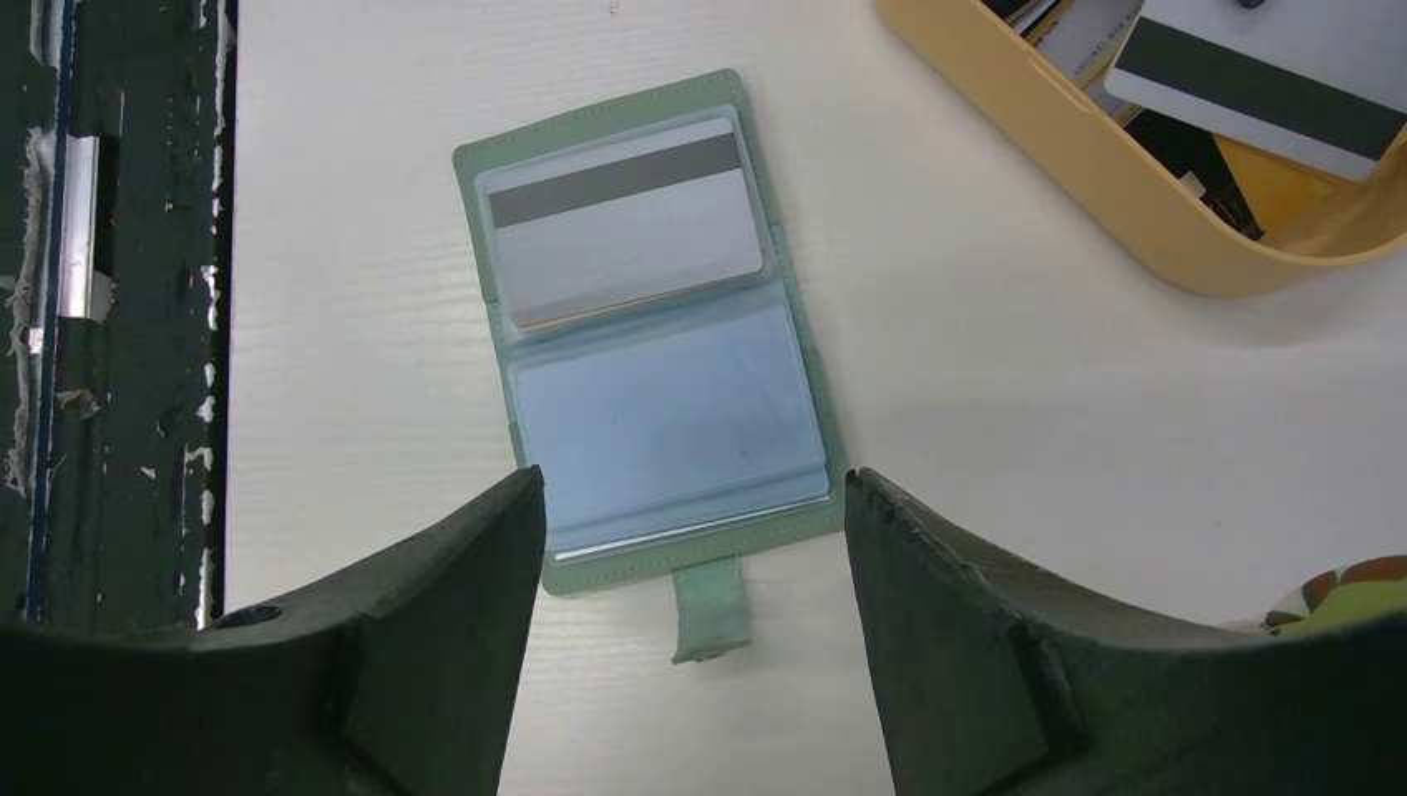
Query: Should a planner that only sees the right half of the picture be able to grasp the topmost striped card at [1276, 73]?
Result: yes
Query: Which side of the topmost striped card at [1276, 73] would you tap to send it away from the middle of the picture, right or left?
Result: left
